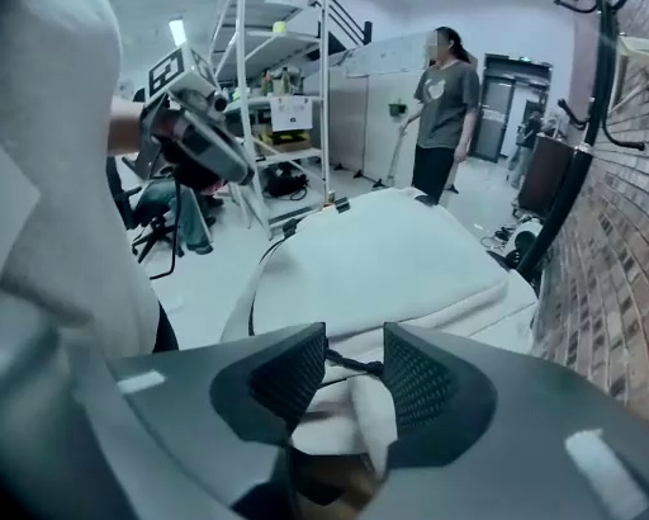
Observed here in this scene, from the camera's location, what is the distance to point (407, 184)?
190.9cm

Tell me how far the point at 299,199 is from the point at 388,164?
1.215 metres

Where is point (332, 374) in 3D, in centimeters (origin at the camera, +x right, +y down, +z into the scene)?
(0.4, 8.3, 13.2)

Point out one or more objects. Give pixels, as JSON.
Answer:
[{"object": "thin dark zipper-pull cord", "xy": [347, 363]}]

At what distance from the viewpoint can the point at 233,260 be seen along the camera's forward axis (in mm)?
1387

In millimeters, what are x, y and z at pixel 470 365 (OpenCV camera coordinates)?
(49, 40, 52)

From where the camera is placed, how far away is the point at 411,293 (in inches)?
6.14

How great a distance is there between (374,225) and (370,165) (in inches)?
95.38

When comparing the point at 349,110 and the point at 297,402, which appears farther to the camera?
the point at 349,110

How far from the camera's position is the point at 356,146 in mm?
2349

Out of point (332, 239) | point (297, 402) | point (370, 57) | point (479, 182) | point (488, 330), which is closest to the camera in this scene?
point (297, 402)

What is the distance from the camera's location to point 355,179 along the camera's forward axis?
8.103 ft

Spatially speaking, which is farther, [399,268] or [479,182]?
[479,182]

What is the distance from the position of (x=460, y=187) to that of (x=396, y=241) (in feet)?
9.639

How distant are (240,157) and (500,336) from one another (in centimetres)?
29.1

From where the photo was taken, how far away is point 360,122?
2.078 meters

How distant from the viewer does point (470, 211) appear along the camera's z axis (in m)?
1.753

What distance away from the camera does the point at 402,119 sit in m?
1.559
